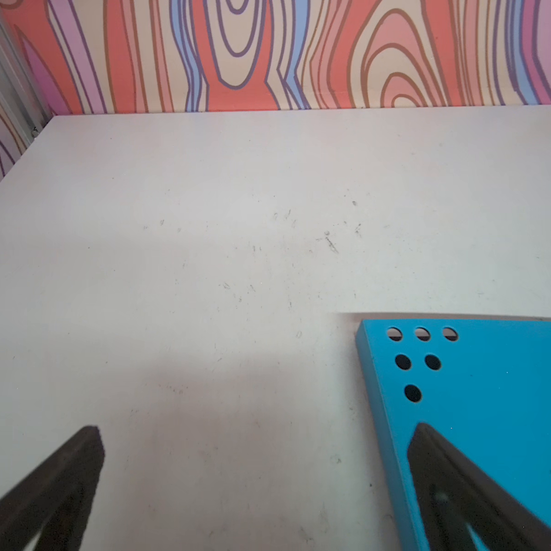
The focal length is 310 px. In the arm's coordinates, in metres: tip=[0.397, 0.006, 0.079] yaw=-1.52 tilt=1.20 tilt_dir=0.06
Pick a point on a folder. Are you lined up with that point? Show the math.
Folder: pixel (546, 406)
Where the gripper would land, going straight down: (248, 492)
Error right in the picture ~ 0.141 m
Error up in the picture ~ 0.027 m
Picture right, in the arm's axes = (cos(yaw), sin(yaw)) = (cos(-1.52), sin(-1.52)) = (0.051, -0.999)
Picture up, in the arm's axes = (-sin(yaw), cos(yaw)) = (0.999, 0.051)
Move = error right * picture right + error up * picture up = 0.141 * (0.051, -0.999) + 0.027 * (0.999, 0.051) = (0.034, -0.139) m
Target = tip + move = (0.397, 0.006) + (0.034, -0.139) = (0.431, -0.133) m
Length of the move = sqrt(0.034**2 + (-0.139)**2) = 0.143 m
Lined up (within 0.02 m)? 0.143 >= 0.02, so no
